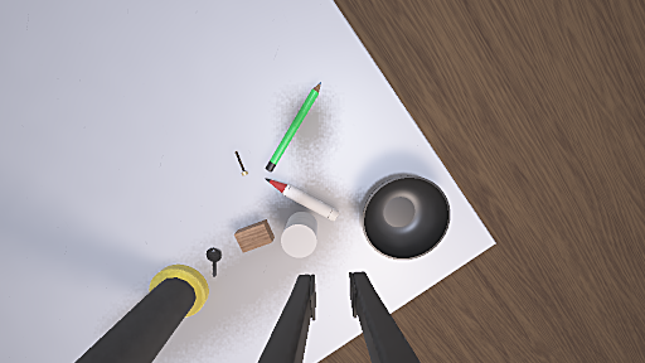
axial distance tip to the key ... 30cm
axial distance tip to the bowl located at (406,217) ... 30cm
the marker located at (292,127) left or right of hand ... Left
forward reach from the jaw tips to the cylinder ... 24cm
finger-to-point at (265,199) gap ... 32cm
wrist cam up-down from the gripper's centerline to the marker located at (292,127) ... Up 8cm
the bowl L/R of the gripper ... Right
